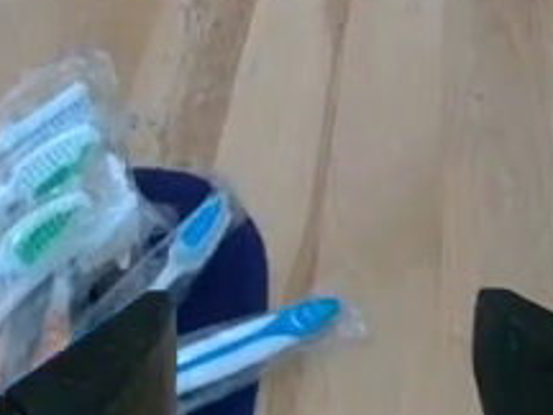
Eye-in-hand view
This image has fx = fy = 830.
Please tell me the depth of the point at 510,285 as seen from the camera.
30.9 cm.
Quick sanity check: the point at 472,73 more than 30 cm out from the camera? Return a boolean.
True
Please report the distance between the lens and the point at 131,362.
8.1 cm.
Compare the depth of the point at 124,344 and the point at 334,239. Which is farther?
The point at 334,239.
Based on this photo, what's the distance between the point at 216,8 and the point at 334,239?
15.4 cm.
please estimate depth for the point at 313,216
32.7 cm.
